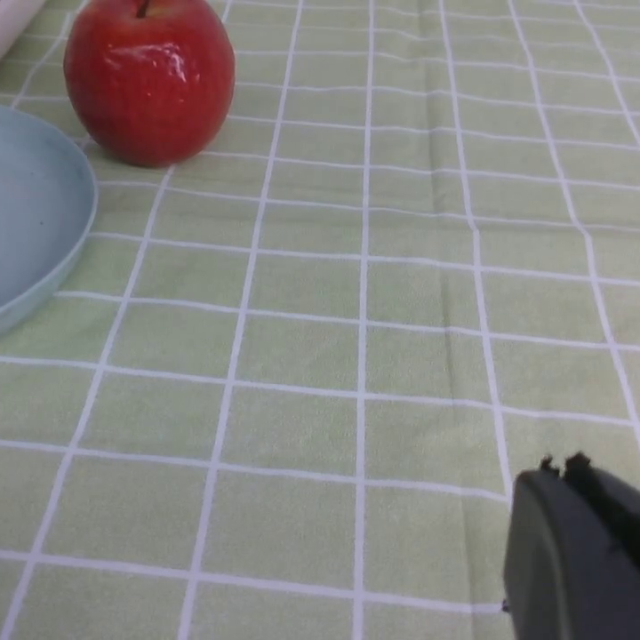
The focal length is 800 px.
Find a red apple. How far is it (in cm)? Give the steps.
Location: (148, 59)
Edges: (66, 83), (234, 83)
Span in the image = 234 - 66 = 168 px
Physical span ≈ 7.6 cm
Distance = focal length · physical span / span in the image = 800 · 7.6 / 168 = 36.2 cm
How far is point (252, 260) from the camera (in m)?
0.343
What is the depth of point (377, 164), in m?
0.402
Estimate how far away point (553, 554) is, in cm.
8.9
